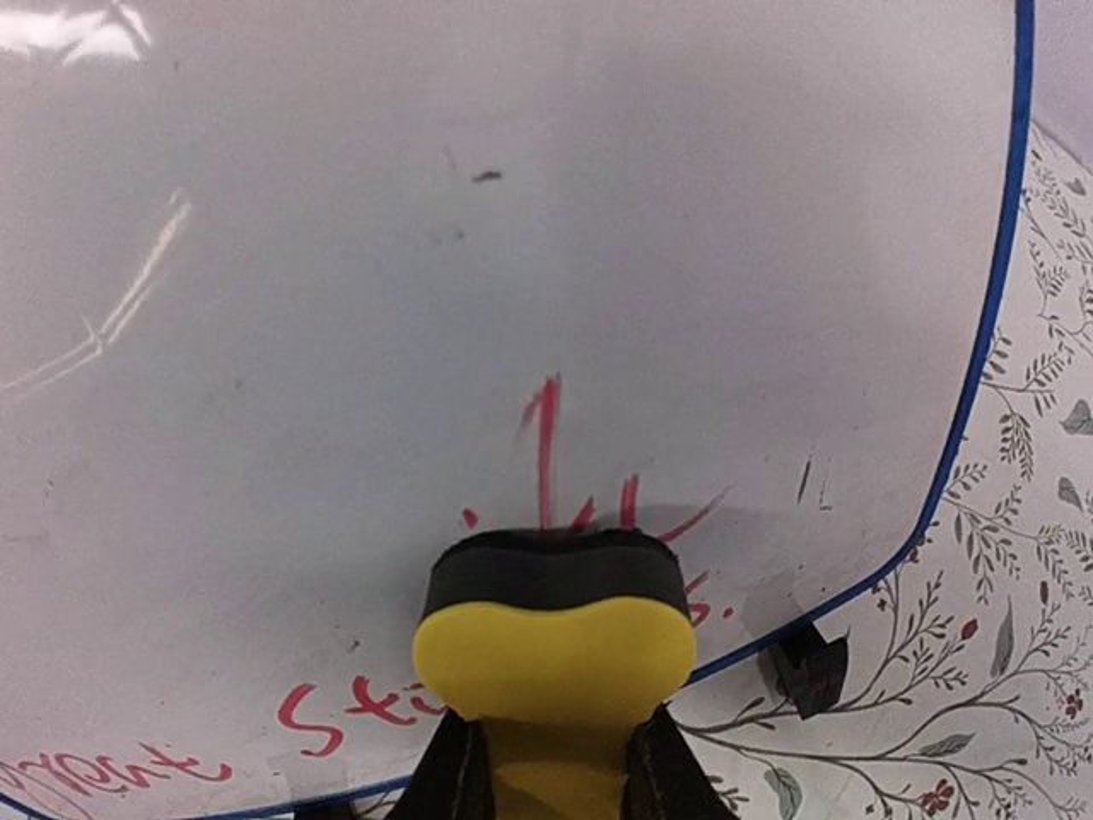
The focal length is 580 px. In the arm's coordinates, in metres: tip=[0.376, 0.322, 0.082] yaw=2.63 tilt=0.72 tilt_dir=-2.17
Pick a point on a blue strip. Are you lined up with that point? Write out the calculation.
Blue strip: at (935, 491)
Where the gripper would land if it went straight down: (557, 706)
Offset right in the image ≈ 0.103 m
Offset up in the image ≈ 0.036 m
Image right, in the arm's axes = (cos(yaw), sin(yaw)) = (cos(2.63), sin(2.63)) = (-0.872, 0.490)
Image up, in the arm's axes = (-sin(yaw), cos(yaw)) = (-0.490, -0.872)
Move = offset right × image right + offset up × image up = 0.103 × (-0.872, 0.490) + 0.036 × (-0.490, -0.872) = (-0.107, 0.019) m
Target = tip + move = (0.376, 0.322) + (-0.107, 0.019) = (0.269, 0.341) m
Distance to move = √((-0.107)² + 0.019²) = 0.109 m
Lined up (within 0.02 m)? 0.109 ≥ 0.02, so no
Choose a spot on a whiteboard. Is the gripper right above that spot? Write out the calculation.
Whiteboard: at (373, 282)
Where the gripper would land if it went straight down: (557, 706)
Offset right in the image ≈ -0.022 m
Offset up in the image ≈ 0.053 m
Image right, in the arm's axes = (cos(yaw), sin(yaw)) = (cos(2.63), sin(2.63)) = (-0.872, 0.490)
Image up, in the arm's axes = (-sin(yaw), cos(yaw)) = (-0.490, -0.872)
Move = offset right × image right + offset up × image up = -0.022 × (-0.872, 0.490) + 0.053 × (-0.490, -0.872) = (-0.007, -0.057) m
Target = tip + move = (0.376, 0.322) + (-0.007, -0.057) = (0.369, 0.265) m
Distance to move = √((-0.007)² + (-0.057)²) = 0.057 m
Lined up (within 0.02 m)? 0.057 ≥ 0.02, so no
